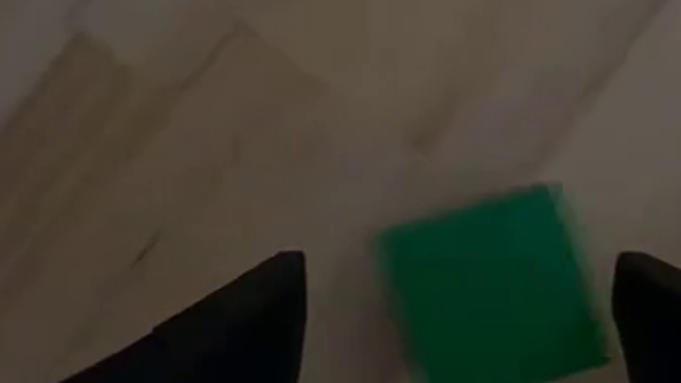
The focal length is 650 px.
[request] Estimate the distance that separates point (95, 341) and point (635, 361).
1. 0.054 metres 2. 0.097 metres
[reply] 2
[request] Okay, how far behind point (255, 273) does point (95, 341) sit?
1. 0.086 metres 2. 0.019 metres 3. 0.031 metres 4. 0.052 metres
[reply] 3
[request] Depth estimate for point (465, 213), please.
1. 0.098 metres 2. 0.045 metres
[reply] 1
[request] What's the as-the-crow-flies distance from point (603, 297) to point (465, 213)?
1. 0.045 metres 2. 0.065 metres
[reply] 1
